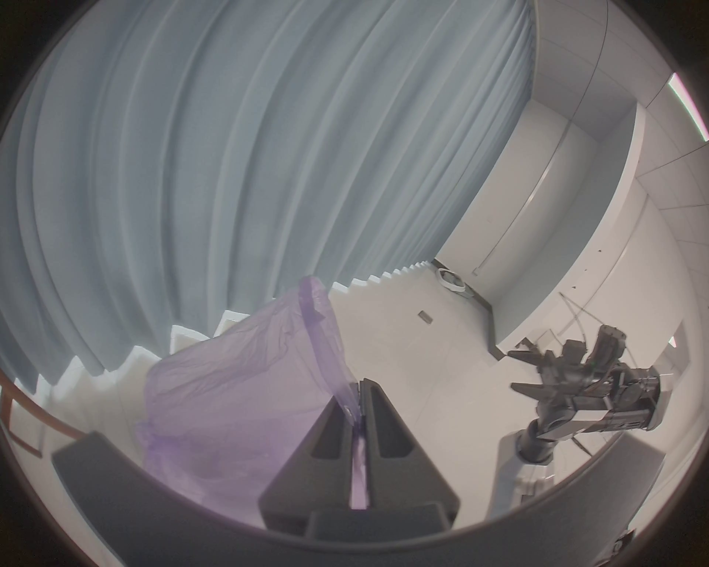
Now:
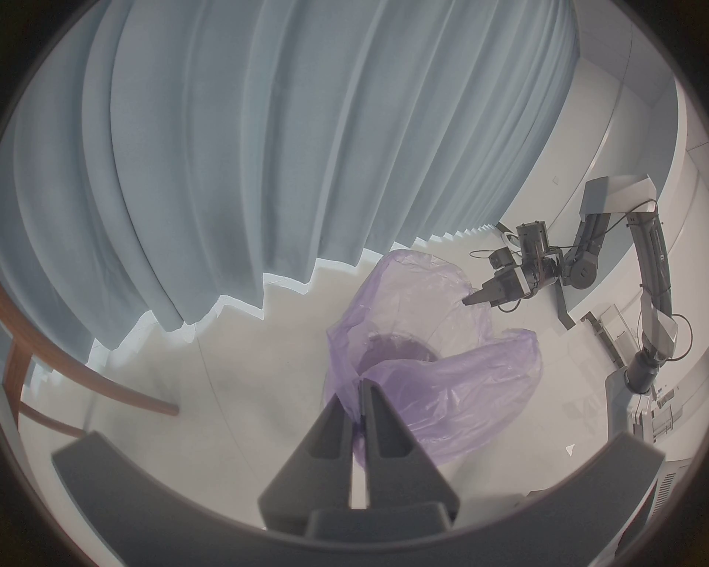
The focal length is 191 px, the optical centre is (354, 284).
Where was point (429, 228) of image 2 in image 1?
[348, 274]
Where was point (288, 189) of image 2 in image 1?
[182, 258]
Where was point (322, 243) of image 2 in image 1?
[229, 298]
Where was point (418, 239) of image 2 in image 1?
[336, 285]
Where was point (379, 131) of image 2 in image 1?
[269, 199]
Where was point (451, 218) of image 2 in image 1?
[374, 262]
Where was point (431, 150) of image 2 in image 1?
[332, 209]
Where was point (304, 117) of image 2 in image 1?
[186, 197]
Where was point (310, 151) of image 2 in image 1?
[194, 227]
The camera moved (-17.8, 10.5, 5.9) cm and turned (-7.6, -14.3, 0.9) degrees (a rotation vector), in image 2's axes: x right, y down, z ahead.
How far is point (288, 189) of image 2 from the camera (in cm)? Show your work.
Same point in image 1: (182, 258)
Lens distortion: too large to triangulate
Estimated depth ≈ 40.5 cm
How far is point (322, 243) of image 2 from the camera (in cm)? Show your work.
Same point in image 1: (229, 298)
Lens distortion: too large to triangulate
Estimated depth ≈ 66.4 cm
